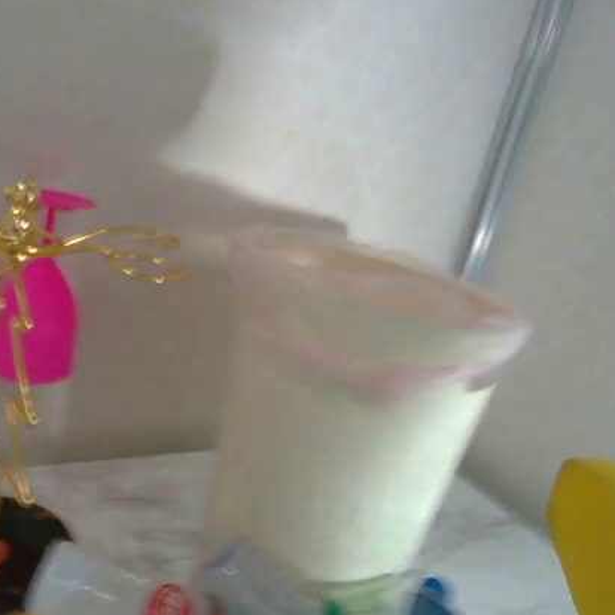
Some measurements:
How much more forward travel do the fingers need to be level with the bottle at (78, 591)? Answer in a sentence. The along-axis distance from the fingertips to the bottle at (78, 591) works out to 194mm.
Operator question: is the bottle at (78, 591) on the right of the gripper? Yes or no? no
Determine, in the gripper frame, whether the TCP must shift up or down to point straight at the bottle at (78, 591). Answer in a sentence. For pointing at the bottle at (78, 591), the required vertical shift in the gripper frame is down.
